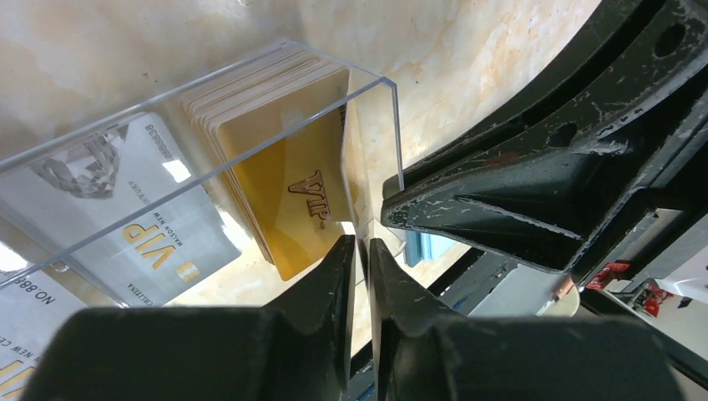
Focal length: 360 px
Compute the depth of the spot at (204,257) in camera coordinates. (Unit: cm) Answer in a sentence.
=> The spot at (204,257) sits 17.7 cm from the camera.
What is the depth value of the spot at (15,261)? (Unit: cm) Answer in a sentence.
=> Measured from the camera, the spot at (15,261) is 13.4 cm away.
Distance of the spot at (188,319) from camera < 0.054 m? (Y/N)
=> Y
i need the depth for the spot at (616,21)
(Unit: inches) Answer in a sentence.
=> In camera coordinates, the spot at (616,21) has a depth of 4.2 in.
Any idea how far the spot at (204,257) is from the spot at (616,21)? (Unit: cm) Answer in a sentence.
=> The spot at (204,257) and the spot at (616,21) sit about 18.8 cm from each other.
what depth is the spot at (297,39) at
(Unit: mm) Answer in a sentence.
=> The range from the camera to the spot at (297,39) is 158 mm.
